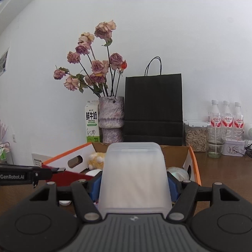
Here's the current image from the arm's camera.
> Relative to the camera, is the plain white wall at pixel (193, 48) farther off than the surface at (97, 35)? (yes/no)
yes
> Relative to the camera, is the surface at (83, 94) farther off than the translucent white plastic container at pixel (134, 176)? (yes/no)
yes
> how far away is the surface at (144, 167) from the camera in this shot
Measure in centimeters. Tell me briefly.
From where the picture was taken, the surface at (144, 167) is about 10.2 cm away.
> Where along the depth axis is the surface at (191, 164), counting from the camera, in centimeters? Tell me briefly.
In this image, the depth of the surface at (191, 164) is roughly 28.7 cm.
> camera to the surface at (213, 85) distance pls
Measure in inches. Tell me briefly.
The distance from the camera to the surface at (213, 85) is 23.0 in.
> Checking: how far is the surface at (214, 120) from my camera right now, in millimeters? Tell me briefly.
Seen from the camera, the surface at (214, 120) lies at a depth of 551 mm.
